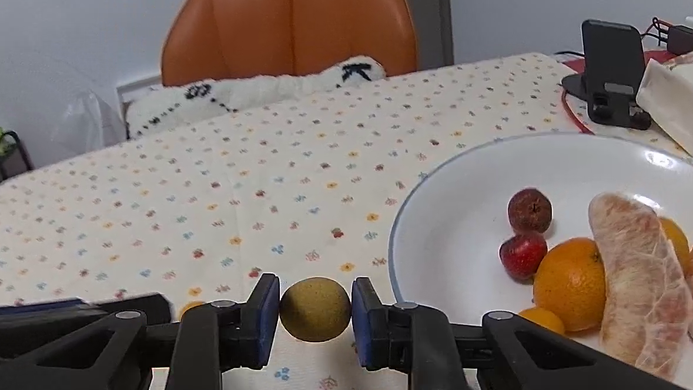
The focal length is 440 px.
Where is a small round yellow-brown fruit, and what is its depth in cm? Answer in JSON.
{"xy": [315, 309], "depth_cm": 12.8}
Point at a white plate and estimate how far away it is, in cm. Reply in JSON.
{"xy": [452, 215], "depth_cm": 22.5}
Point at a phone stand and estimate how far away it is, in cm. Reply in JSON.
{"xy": [610, 68], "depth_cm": 33.3}
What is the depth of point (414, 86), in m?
0.459
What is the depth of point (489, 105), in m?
0.383
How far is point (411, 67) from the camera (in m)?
0.641
